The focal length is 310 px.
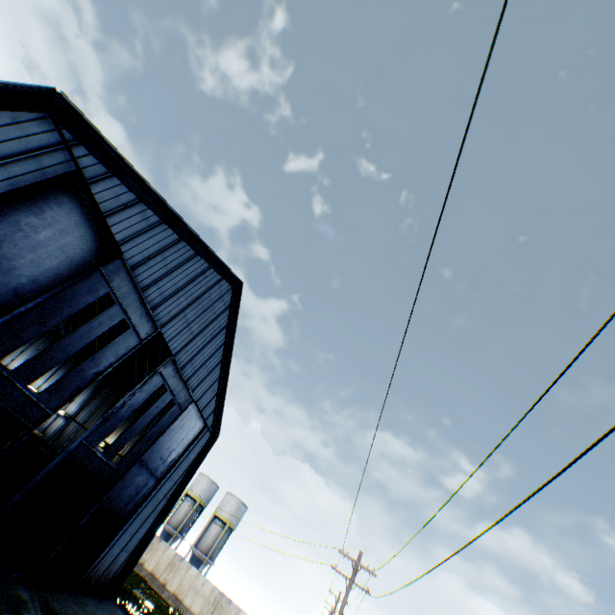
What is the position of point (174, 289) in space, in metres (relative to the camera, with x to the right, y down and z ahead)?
(-7.06, -0.94, 16.31)

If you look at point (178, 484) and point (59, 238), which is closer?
point (59, 238)

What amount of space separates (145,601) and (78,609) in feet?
60.9

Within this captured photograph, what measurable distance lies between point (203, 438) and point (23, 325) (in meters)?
16.2

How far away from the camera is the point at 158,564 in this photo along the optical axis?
36094 millimetres

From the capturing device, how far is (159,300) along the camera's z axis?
15703 millimetres

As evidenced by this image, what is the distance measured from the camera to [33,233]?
10594 mm

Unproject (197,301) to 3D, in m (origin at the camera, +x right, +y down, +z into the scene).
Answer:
(-6.49, -0.37, 18.14)

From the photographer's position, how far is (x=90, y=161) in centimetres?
1098

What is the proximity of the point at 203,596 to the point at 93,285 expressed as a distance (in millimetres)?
39445

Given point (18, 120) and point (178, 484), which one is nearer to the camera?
point (18, 120)

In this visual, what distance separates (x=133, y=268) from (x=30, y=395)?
6.12 meters

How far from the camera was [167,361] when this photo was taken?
17375 mm

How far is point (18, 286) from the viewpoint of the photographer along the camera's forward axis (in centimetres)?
1073

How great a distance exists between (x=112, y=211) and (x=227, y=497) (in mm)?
47328

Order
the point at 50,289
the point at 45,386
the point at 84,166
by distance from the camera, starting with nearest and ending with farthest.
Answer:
the point at 84,166, the point at 50,289, the point at 45,386

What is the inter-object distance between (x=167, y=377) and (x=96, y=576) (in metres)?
12.7

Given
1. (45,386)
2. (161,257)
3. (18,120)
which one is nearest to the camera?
(18,120)

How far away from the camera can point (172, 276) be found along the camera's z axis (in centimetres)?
1591

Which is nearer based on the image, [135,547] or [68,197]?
[68,197]

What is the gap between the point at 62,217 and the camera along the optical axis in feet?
36.8

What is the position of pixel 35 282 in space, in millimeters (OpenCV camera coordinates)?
(-9856, -887, 11125)

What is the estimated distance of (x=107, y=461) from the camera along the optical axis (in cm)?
1584
